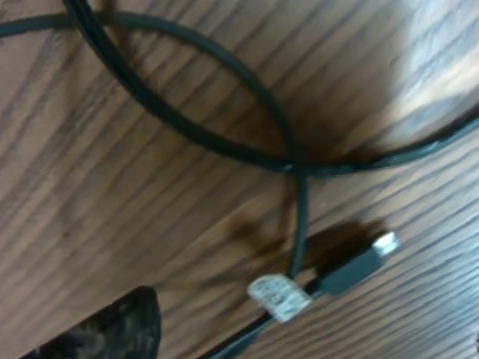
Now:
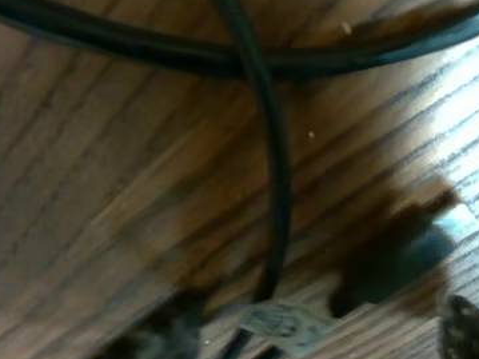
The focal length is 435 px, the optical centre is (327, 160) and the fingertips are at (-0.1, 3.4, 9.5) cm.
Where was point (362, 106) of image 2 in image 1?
[350, 192]
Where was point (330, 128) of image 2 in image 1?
[331, 203]
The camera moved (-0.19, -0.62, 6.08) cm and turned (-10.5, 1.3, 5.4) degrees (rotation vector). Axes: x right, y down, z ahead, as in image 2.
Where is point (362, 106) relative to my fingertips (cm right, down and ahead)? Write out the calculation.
In image 1: (350, 192)
Lens distortion: small
Without the rotation = (350, 192) rotated by (10.5, -1.3, -5.4) degrees = (339, 110)
Parallax in x = 339 - 362 = -23 px
Pixels from centre = 339 - 327 = 12 px
Depth = (focal length × move right - pixels from centre × move ahead) / parallax = (435 × (-0.19) - 12 × 6.08) / (-23) = (-82.65 - 72.96) / (-23) = -155.61 / (-23) = 6.8 cm
Right of the camera = (x - centre x) × depth / focal length = (362 - 327) × 6.8 / 435 = 0.5 cm
Down from the camera = (y - centre y) × depth / focal length = (106 - 160) × 6.8 / 435 = -0.8 cm
Offset = (right, down, depth) - fingertips = (0.5, -0.8, 6.8) - (-0.1, 3.4, 9.5) = (0.6, -4.2, -2.7) cm
Between the fingers? no
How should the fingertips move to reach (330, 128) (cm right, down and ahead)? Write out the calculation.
In image 1: (331, 203)
Lens distortion: small
Without the rotation = (331, 203) rotated by (10.5, -1.3, -5.4) degrees = (321, 123)
Parallax in x = 321 - 330 = -9 px, too small to triangulate
Estimated depth ≈ 7.8 cm
Right of the camera = (x - centre x) × depth / focal length = (330 - 327) × 7.8 / 435 = 0.1 cm
Down from the camera = (y - centre y) × depth / focal length = (128 - 160) × 7.8 / 435 = -0.6 cm
Offset = (right, down, depth) - fingertips = (0.1, -0.6, 7.8) - (-0.1, 3.4, 9.5) = (0.2, -4.0, -1.7) cm
Between the fingers? no
